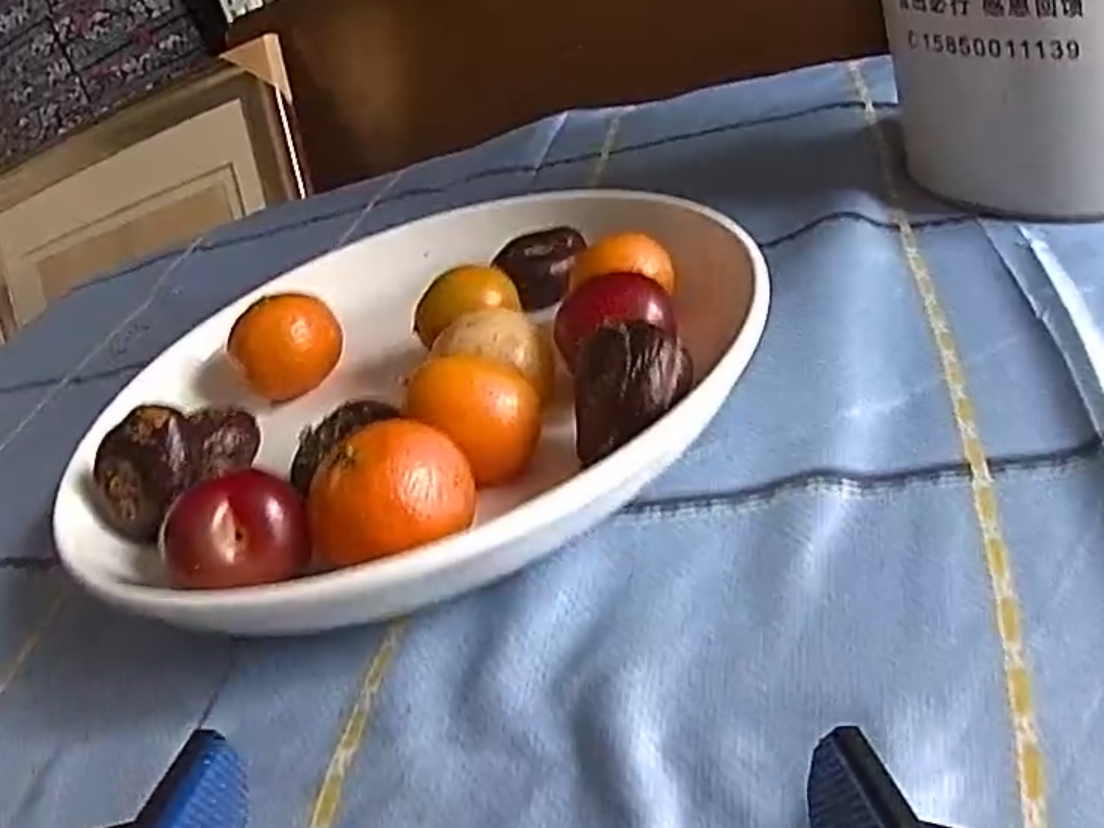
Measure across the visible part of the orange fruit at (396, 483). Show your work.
Real span ≈ 4.1 cm
Endpoints: (310, 510), (466, 463)
Span in the image = √((466 − 310)² + (510 − 463)²) = 163 px
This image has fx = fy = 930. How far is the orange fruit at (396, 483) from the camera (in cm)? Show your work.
Depth = focal length × real span ÷ span in the image = 930 × 4.1 ÷ 163 = 23.4 cm
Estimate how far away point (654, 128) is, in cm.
53.4
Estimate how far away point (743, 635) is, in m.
0.211
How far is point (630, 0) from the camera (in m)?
1.014
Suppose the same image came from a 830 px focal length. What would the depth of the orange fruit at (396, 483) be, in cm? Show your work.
Depth = focal length × real span ÷ span in the image = 830 × 4.1 ÷ 163 = 20.9 cm
